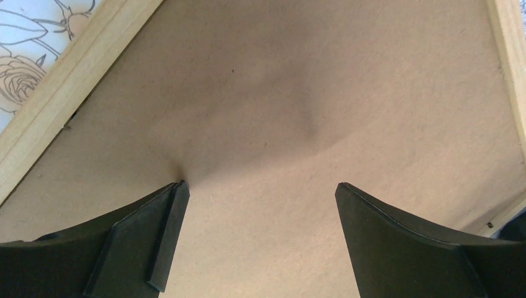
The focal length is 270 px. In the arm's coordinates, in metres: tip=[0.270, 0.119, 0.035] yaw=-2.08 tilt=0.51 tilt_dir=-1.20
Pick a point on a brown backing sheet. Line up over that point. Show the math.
Brown backing sheet: at (273, 99)
Where the gripper would land: (250, 169)
Error right in the picture: about 0.014 m
Error up in the picture: about 0.043 m
Picture right, in the arm's axes = (cos(yaw), sin(yaw)) = (cos(-2.08), sin(-2.08)) = (-0.487, -0.873)
Picture up, in the arm's axes = (-sin(yaw), cos(yaw)) = (0.873, -0.487)
Move = error right * picture right + error up * picture up = 0.014 * (-0.487, -0.873) + 0.043 * (0.873, -0.487) = (0.031, -0.033) m
Goal = tip + move = (0.270, 0.119) + (0.031, -0.033) = (0.301, 0.086) m
Length of the move = sqrt(0.031^2 + (-0.033)^2) = 0.045 m
Already lined up (within 0.02 m)? 0.045 >= 0.02, so no
